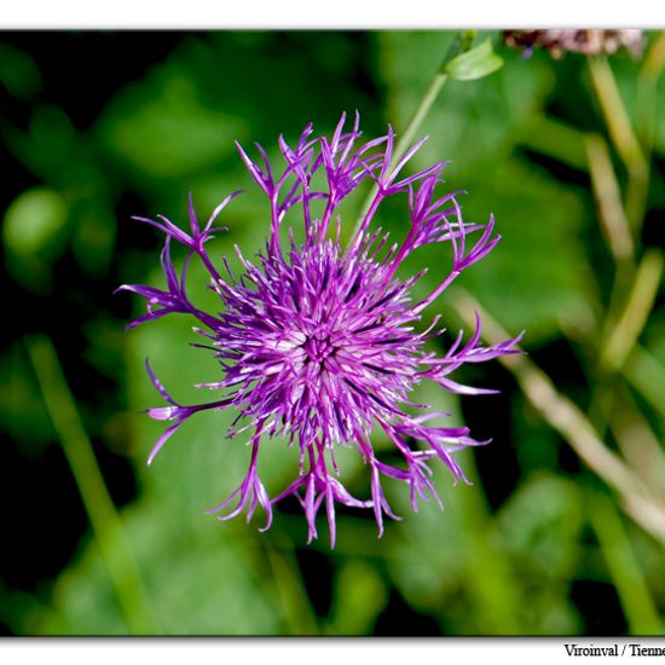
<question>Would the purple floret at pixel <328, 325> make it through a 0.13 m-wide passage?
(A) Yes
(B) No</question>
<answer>A</answer>
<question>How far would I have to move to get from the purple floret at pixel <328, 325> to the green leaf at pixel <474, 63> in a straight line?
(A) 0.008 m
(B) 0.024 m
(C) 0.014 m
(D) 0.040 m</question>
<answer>D</answer>
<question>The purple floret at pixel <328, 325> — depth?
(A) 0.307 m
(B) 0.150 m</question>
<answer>B</answer>
